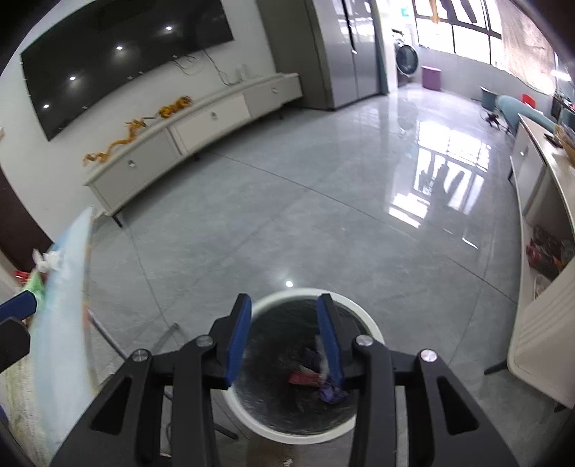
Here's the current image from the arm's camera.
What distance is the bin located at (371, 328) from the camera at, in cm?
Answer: Around 28.5 cm.
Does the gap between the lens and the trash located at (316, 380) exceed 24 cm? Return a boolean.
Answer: true
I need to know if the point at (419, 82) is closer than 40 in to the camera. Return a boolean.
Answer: false
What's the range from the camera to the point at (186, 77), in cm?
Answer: 117.2 cm or so.
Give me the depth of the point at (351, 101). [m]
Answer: About 1.626 m.
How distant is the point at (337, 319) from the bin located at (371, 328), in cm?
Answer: Around 23.6 cm, point to point.
